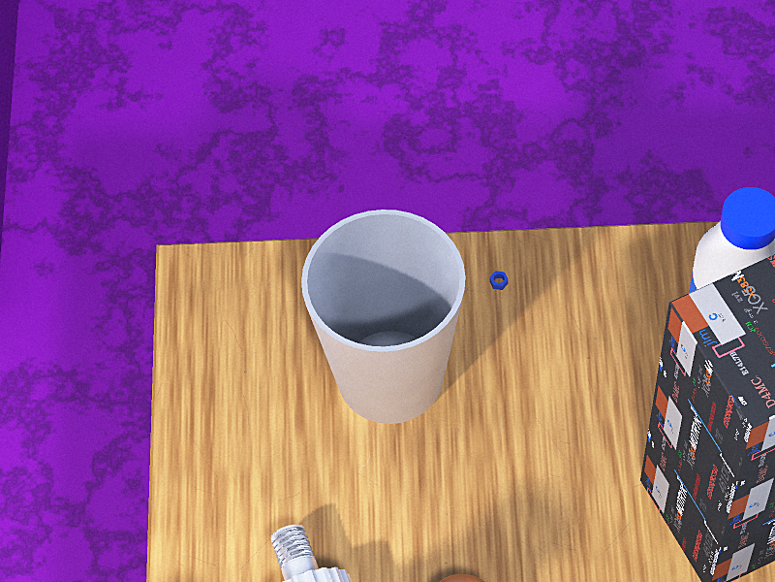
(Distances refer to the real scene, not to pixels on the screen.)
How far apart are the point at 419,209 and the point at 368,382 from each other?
47.78 inches

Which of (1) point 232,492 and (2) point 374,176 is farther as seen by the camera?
(2) point 374,176

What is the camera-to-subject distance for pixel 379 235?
1.169 m

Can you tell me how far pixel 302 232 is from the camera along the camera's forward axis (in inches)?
92.66

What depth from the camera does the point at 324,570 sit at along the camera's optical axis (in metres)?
1.124

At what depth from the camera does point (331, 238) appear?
1.153m

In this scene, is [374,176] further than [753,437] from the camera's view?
Yes

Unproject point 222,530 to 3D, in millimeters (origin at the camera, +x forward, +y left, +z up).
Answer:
(1187, 92, -133)

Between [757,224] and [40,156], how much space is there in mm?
1453

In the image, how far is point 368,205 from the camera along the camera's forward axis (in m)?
2.368

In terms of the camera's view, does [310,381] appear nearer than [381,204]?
Yes

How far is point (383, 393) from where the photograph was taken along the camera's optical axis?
117.1 centimetres

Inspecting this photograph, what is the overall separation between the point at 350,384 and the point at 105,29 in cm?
140.7

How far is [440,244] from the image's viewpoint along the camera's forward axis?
115.3 centimetres

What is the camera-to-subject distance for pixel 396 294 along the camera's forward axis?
121.2 centimetres

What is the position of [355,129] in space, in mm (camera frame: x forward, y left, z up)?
(2419, 37, 183)

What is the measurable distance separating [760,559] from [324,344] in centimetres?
26.3
